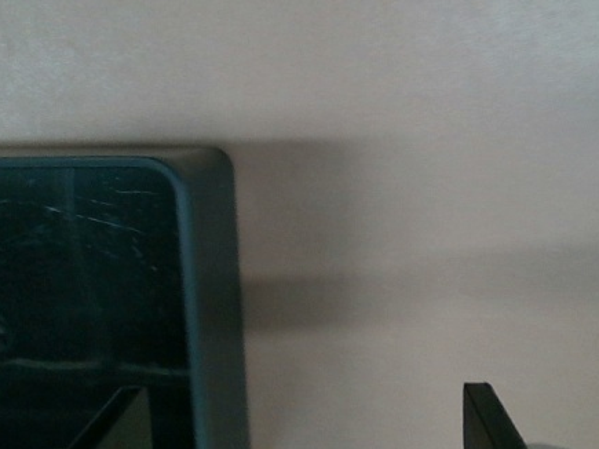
Question: What's the depth of the spot at <152, 22> in this frame? Reply in plain English.
Answer: Seen from the camera, the spot at <152, 22> lies at a depth of 266 mm.

Question: What's the depth of the spot at <427, 402> in this frame? Reply in plain English.
Answer: Seen from the camera, the spot at <427, 402> lies at a depth of 303 mm.

Question: What's the depth of the spot at <293, 13> in this frame? Reply in plain English.
Answer: Seen from the camera, the spot at <293, 13> lies at a depth of 256 mm.

